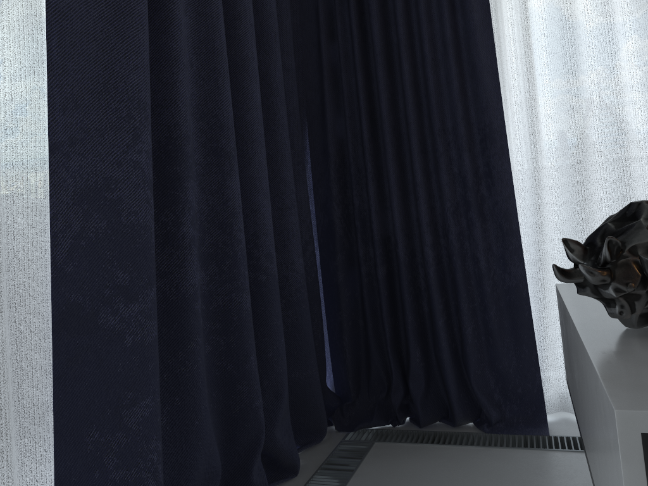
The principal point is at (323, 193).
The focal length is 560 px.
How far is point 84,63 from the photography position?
0.99 metres

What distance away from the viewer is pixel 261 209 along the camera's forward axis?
150 cm

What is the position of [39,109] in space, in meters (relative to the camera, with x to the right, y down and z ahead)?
(-0.46, -0.13, 0.90)

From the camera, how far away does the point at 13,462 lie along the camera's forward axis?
31.5 inches

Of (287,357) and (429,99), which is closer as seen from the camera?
(287,357)

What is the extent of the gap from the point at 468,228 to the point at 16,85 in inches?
53.9

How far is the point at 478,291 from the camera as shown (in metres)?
1.81

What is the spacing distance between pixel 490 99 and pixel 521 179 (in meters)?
0.30

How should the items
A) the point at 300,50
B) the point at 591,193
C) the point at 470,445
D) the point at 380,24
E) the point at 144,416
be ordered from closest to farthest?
the point at 144,416 < the point at 470,445 < the point at 591,193 < the point at 380,24 < the point at 300,50

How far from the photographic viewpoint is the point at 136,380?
0.99 m

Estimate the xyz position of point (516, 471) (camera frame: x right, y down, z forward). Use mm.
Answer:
(493, 716, 1435)

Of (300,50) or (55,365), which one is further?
(300,50)

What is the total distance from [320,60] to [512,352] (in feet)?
3.85

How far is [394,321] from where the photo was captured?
1898 millimetres

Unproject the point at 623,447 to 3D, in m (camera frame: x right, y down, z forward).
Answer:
(0.21, 0.18, 0.39)

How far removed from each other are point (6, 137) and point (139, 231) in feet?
0.89

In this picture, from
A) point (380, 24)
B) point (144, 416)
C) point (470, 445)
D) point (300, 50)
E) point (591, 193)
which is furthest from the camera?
point (300, 50)

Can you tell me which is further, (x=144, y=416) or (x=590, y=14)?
(x=590, y=14)

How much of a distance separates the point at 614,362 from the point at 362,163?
1.46 metres

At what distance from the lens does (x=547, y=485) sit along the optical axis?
135cm

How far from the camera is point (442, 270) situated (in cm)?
186

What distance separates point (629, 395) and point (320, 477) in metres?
1.26

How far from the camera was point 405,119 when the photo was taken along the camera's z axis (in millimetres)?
1937
